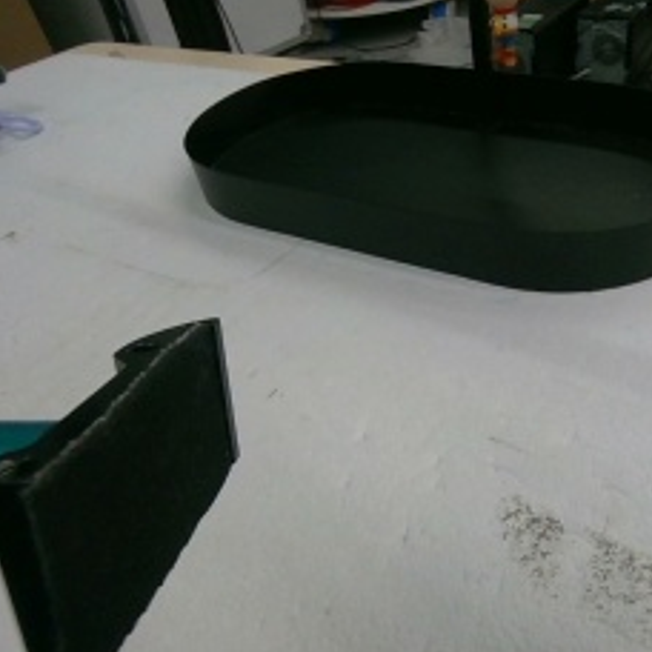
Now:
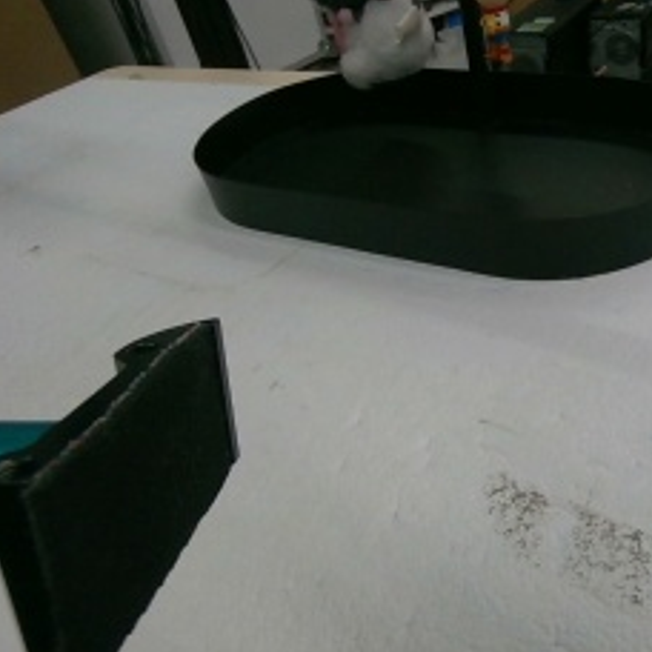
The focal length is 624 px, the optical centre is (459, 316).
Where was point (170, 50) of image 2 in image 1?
[146, 26]
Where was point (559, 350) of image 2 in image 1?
[569, 366]
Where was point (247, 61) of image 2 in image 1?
[228, 43]
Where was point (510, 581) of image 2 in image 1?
[528, 613]
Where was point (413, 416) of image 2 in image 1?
[420, 431]
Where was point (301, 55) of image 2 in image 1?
[282, 39]
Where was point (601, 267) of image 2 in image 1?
[611, 281]
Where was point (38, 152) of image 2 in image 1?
[12, 131]
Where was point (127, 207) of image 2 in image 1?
[110, 194]
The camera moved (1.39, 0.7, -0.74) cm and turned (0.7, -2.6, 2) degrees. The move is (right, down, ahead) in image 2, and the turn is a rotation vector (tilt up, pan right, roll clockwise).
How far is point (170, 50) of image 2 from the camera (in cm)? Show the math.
Same point in image 1: (146, 26)
Lens distortion: small
With the camera's turn undone = (146, 26) rotated by (-0.7, 2.6, -2) degrees = (173, 52)
Parallax in x = 173 - 170 = 3 px, too small to triangulate
Estimated depth ≈ 187.1 cm
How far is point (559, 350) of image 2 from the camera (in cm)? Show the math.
Same point in image 1: (569, 366)
Lens distortion: small
With the camera's turn undone = (569, 366) rotated by (-0.7, 2.6, -2) degrees = (600, 370)
Parallax in x = 600 - 559 = 41 px
Pixels from centre = 600 - 459 = 141 px
Depth = (focal length * move right - pixels from centre * move ahead) / parallax = (624 * 1.39 - 141 * (-0.74)) / 41 = (867.36 - (-104.34)) / 41 = 971.7 / 41 = 23.7 cm
